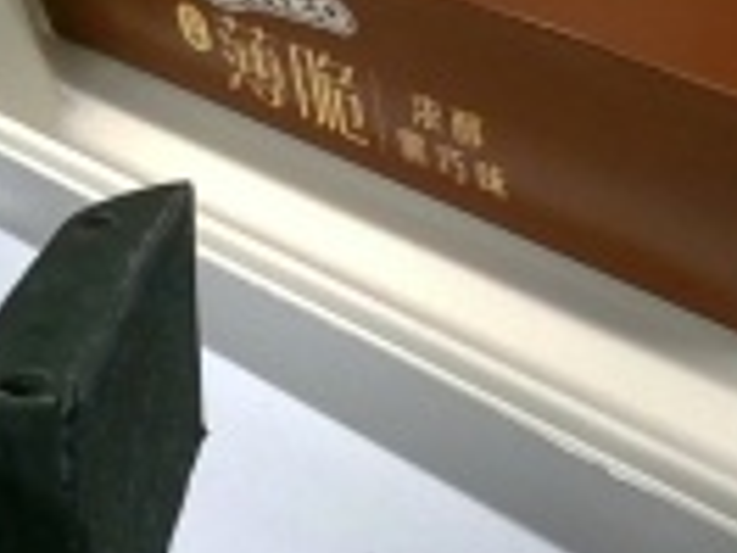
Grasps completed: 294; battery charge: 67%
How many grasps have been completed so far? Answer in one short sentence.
So far, 294 grasps have been completed.

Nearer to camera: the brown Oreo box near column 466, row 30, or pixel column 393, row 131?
the brown Oreo box near column 466, row 30

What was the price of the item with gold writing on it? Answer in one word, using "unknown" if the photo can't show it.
Unknown

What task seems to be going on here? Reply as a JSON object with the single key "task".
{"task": "possibly moving the gripper near a brown package to pick it up or having just placed it"}

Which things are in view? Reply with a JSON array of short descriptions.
["brown package with gold Chinese characters", "dark gripper finger", "pale ledge or rim", "white surface"]

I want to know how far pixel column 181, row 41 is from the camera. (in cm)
25.5 centimeters

